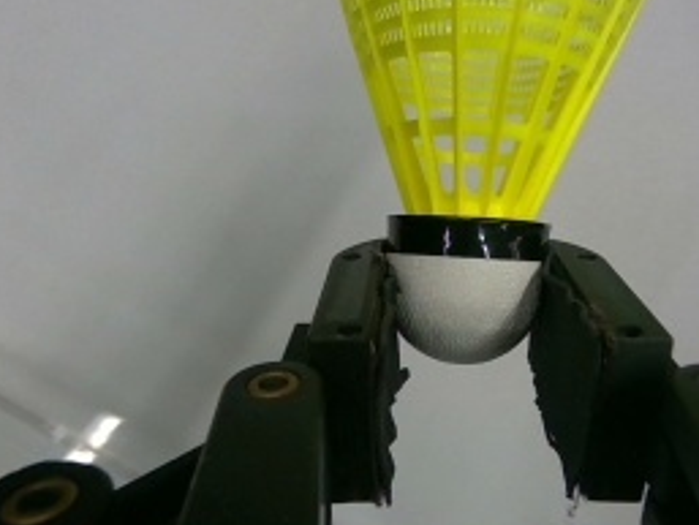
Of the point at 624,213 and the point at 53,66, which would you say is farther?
the point at 53,66

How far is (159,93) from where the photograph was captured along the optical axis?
28.8cm

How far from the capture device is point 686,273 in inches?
10.15

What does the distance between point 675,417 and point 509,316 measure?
0.032m

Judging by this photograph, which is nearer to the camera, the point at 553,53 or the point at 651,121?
the point at 553,53

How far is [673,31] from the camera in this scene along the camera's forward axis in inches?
11.30

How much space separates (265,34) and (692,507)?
0.923 feet

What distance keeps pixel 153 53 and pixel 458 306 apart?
25.2 cm

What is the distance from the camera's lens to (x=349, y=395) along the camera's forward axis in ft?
0.252

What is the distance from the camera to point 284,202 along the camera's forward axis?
10.74 inches

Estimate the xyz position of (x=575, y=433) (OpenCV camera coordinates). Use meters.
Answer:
(0.031, 0.024, 0.079)

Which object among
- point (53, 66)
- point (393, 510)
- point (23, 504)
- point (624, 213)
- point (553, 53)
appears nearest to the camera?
point (23, 504)

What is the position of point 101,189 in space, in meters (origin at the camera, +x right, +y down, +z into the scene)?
(-0.110, -0.033, 0.277)

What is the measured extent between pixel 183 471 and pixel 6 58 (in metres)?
0.291

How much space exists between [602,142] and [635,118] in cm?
2.2

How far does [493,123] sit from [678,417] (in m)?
0.048

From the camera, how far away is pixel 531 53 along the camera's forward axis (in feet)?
0.272

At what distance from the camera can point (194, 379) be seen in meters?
0.255

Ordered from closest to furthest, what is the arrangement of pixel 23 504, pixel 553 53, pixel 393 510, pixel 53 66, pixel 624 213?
1. pixel 23 504
2. pixel 553 53
3. pixel 393 510
4. pixel 624 213
5. pixel 53 66

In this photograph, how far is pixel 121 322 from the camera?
0.861 feet

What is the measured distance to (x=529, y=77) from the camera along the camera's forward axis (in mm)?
85

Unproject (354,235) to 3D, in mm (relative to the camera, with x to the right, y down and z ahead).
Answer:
(3, -12, 268)
